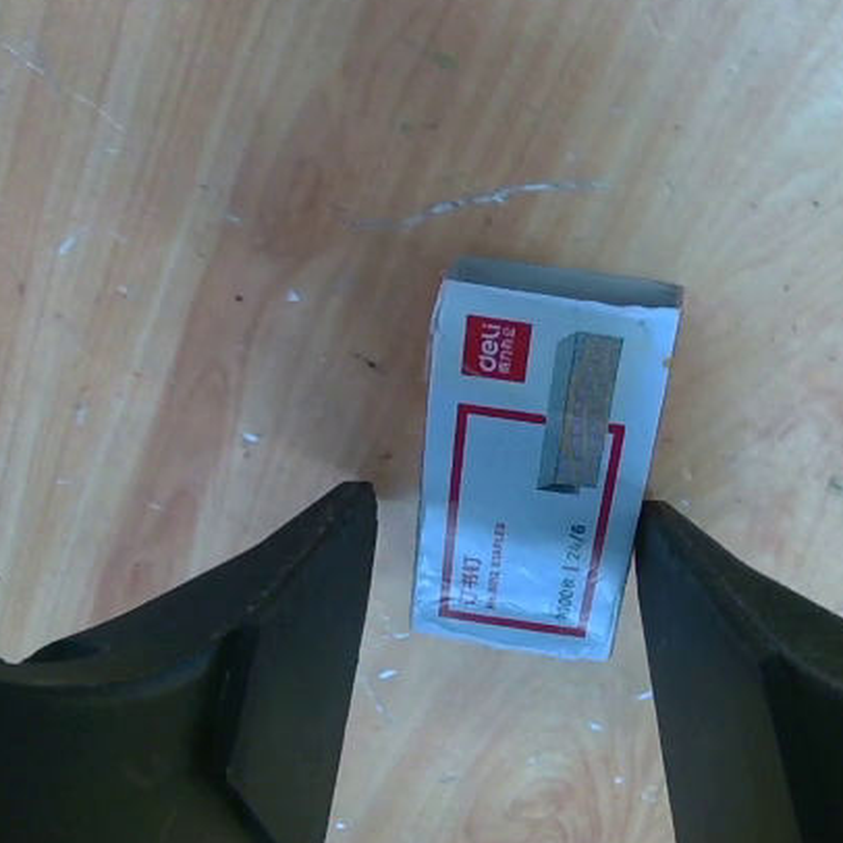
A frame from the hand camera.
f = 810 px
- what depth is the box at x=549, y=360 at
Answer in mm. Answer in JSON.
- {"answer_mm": 124}
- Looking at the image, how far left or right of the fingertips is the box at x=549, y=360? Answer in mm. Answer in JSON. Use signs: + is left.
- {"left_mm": -7}
